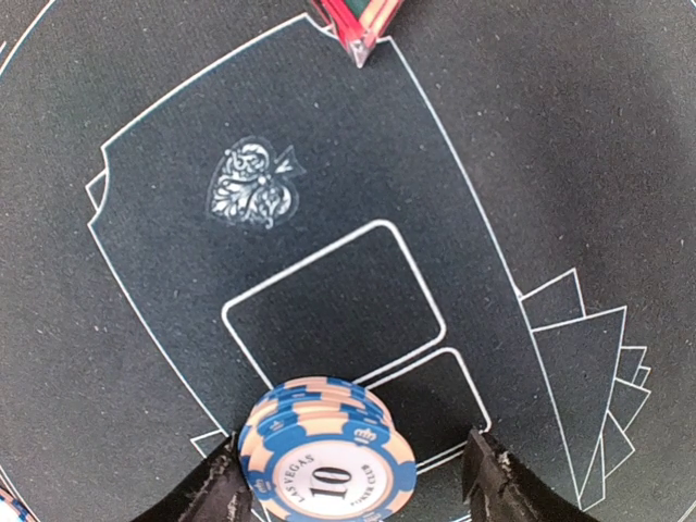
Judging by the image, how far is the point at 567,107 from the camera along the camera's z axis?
0.076 metres

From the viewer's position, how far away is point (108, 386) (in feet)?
0.284

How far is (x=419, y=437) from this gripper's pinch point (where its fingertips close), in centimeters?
1.7

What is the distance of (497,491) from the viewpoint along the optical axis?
0.228 ft

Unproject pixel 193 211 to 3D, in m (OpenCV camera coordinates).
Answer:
(-0.036, -0.011, 0.078)

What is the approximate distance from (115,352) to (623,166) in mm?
148

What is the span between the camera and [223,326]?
0.084 meters

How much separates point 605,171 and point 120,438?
0.161 m

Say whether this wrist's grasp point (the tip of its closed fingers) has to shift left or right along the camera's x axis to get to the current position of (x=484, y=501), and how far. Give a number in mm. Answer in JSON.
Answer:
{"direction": "right", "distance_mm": 32}

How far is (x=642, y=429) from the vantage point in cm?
10.0

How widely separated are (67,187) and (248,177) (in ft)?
0.169

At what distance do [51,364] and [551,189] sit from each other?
15.1 centimetres

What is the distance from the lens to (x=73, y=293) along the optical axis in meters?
0.081

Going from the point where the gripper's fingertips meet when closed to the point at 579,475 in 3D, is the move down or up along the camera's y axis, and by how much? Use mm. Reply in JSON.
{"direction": "down", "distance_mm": 26}

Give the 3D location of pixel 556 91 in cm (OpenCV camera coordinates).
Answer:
(5.0, -4.1, 7.5)

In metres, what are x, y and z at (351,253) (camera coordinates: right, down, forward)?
(0.000, -0.001, 0.082)

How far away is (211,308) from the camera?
8.3 cm

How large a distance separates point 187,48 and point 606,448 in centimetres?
17.9

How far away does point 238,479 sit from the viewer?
0.265 ft

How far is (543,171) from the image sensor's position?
3.13 inches

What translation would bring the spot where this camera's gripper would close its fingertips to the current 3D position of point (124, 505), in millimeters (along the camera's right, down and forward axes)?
(-87, 37, 5)
